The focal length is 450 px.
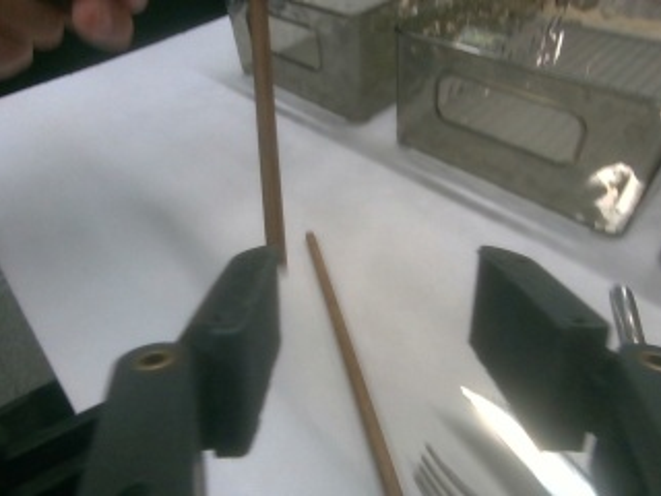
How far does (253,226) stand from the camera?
0.26 meters

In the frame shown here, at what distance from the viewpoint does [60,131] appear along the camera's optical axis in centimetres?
35.8

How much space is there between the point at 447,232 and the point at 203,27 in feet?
1.27

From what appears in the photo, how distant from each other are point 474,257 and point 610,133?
8.3cm

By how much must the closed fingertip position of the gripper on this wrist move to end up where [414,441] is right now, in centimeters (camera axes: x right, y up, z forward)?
(2.2, -6.8, 6.0)

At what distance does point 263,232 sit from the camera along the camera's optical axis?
0.852ft

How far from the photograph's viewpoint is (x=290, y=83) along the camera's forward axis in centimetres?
35.8

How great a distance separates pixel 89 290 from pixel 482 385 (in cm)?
20.2

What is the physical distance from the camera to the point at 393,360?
19.7 cm

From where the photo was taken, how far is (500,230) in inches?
9.63

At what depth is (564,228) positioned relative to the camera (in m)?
0.24

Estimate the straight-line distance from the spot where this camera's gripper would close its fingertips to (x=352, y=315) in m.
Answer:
0.11

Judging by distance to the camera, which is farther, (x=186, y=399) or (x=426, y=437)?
(x=426, y=437)

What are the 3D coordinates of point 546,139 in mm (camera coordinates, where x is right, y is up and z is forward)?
(109, 55, 225)

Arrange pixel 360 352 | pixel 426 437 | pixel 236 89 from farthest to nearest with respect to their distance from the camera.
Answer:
1. pixel 236 89
2. pixel 360 352
3. pixel 426 437

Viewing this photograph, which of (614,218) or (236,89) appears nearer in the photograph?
(614,218)

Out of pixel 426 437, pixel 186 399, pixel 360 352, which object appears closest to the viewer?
pixel 186 399

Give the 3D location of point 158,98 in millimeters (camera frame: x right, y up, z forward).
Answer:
(-147, 128, 383)

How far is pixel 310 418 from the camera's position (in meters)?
0.18

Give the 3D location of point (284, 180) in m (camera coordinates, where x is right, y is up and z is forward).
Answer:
(-0.030, 0.043, 0.291)

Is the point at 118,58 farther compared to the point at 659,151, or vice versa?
the point at 118,58

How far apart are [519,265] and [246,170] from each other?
24.0cm

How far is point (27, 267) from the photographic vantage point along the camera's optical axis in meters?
0.26

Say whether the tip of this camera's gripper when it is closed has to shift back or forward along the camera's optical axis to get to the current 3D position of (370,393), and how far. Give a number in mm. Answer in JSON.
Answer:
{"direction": "forward", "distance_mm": 75}

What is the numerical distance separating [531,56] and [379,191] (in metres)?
0.21

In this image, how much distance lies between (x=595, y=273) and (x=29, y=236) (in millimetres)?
319

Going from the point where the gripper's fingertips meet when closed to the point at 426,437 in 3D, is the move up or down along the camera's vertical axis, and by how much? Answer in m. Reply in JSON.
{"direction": "down", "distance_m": 0.067}
